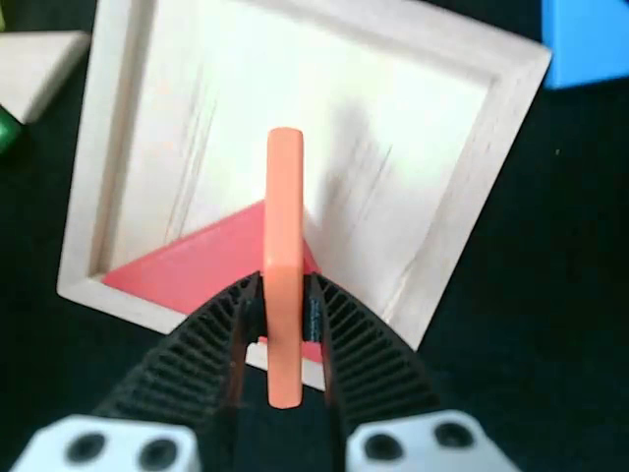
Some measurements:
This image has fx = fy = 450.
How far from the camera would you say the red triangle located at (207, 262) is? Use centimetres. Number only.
14.6
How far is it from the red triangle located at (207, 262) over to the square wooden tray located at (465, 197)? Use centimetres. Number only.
8.3
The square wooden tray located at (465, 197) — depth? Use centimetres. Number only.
13.4
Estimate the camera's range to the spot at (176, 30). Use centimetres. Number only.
13.5
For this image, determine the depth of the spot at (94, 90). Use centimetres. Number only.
13.7
